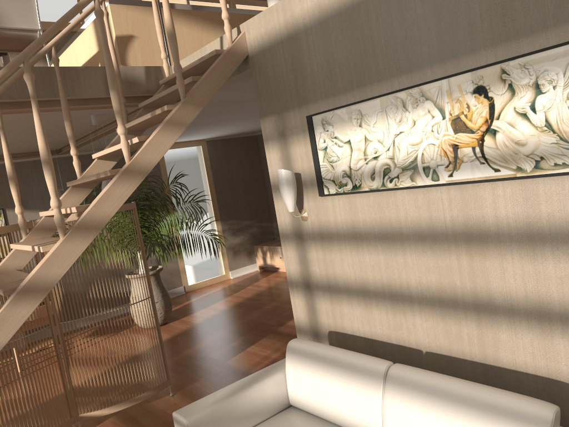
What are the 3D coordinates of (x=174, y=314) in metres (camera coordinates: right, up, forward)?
(-1.49, -1.38, 6.69)

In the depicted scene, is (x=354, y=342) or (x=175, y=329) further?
(x=175, y=329)

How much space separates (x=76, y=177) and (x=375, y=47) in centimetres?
560

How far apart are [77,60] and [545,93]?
535 centimetres

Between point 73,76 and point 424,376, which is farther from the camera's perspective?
point 73,76

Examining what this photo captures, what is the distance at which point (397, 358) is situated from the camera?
9.08ft

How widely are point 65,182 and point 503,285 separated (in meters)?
6.18

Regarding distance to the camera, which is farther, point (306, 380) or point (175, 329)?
point (175, 329)

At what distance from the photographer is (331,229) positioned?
9.79ft

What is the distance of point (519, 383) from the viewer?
2.23 metres

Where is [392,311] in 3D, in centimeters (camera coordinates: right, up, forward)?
(60, -54, 273)

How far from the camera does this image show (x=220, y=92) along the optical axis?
13.1 feet

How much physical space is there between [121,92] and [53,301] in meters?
1.63

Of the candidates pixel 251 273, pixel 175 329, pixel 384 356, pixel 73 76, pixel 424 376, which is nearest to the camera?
pixel 424 376

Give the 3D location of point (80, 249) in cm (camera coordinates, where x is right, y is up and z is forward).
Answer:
(-107, -19, 257)

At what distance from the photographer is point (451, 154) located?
2.25 metres

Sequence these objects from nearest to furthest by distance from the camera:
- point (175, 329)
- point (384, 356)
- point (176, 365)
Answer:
point (384, 356), point (176, 365), point (175, 329)

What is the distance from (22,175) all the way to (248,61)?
457 centimetres

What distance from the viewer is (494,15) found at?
2.00 meters

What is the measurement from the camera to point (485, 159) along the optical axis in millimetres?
2133

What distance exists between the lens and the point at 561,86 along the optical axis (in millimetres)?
1851

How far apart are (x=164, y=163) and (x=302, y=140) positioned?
16.9 feet

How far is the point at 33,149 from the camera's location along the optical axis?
20.6 feet
